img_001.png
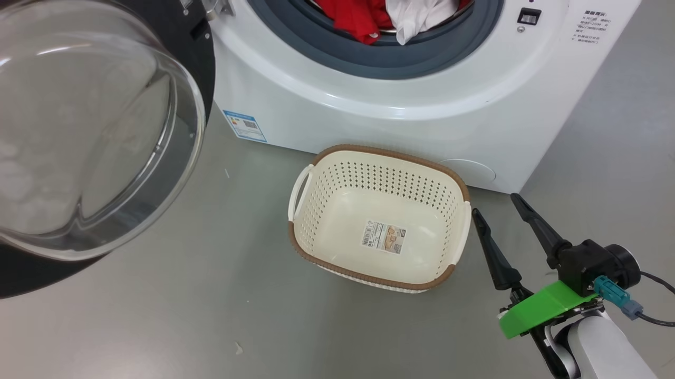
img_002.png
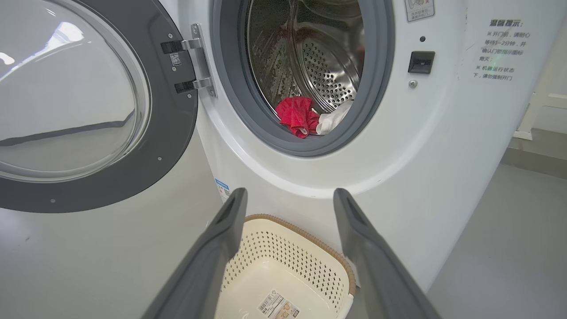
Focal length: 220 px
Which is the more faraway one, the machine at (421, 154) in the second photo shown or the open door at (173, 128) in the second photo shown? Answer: the open door
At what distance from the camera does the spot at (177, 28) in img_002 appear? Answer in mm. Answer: 426 millimeters
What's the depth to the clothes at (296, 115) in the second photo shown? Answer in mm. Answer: 466 millimeters
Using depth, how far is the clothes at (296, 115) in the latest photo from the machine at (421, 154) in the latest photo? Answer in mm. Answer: 266 millimeters
